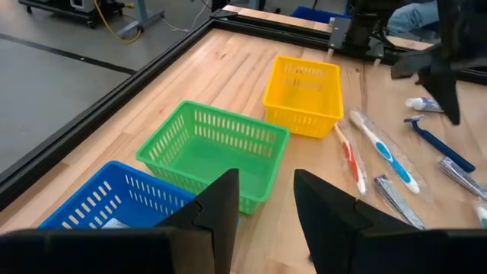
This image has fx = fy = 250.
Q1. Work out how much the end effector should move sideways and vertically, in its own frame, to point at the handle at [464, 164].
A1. right 30.9 centimeters and down 10.0 centimeters

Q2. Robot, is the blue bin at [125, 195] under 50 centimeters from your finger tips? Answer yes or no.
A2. yes

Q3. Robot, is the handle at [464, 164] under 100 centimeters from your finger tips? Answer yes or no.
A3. yes

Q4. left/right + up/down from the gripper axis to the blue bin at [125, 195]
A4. left 14.6 centimeters and down 9.9 centimeters

